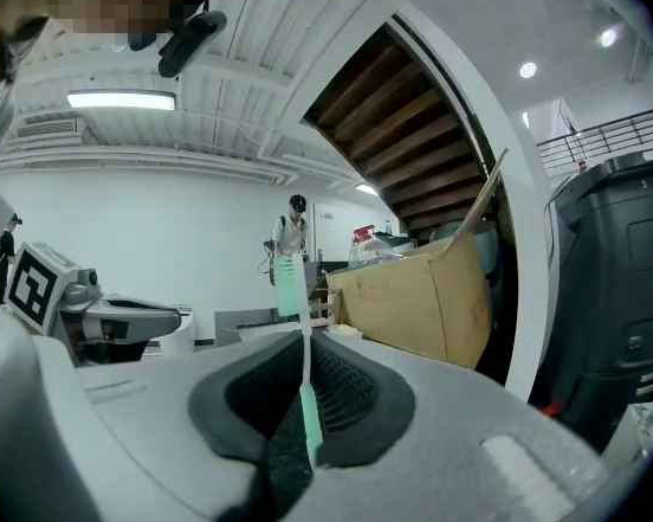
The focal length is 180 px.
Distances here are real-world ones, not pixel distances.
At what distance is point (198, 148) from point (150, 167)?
2.356 ft

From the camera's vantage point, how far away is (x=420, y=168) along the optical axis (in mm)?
1616

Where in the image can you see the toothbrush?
[308,405]

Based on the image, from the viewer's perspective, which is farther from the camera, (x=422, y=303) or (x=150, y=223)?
(x=150, y=223)

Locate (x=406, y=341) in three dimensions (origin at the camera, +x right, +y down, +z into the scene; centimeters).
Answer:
(23.8, 23.9, 49.8)

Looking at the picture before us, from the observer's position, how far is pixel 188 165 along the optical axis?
1.813m

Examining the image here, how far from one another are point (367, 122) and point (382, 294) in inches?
68.48

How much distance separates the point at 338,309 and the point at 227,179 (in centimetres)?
255.5

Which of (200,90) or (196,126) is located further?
(196,126)

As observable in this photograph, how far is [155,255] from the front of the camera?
5.611 feet

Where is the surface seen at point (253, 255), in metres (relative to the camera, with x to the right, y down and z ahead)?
(-1.062, -0.077, 2.476)

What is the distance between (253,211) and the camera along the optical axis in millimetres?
2479

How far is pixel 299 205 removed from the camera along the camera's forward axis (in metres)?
1.680

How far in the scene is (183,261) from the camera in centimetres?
193.1

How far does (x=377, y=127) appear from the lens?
4.911 feet

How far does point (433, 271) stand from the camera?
407mm

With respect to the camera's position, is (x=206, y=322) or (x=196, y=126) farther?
(x=206, y=322)

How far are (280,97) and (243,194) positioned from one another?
147.0cm
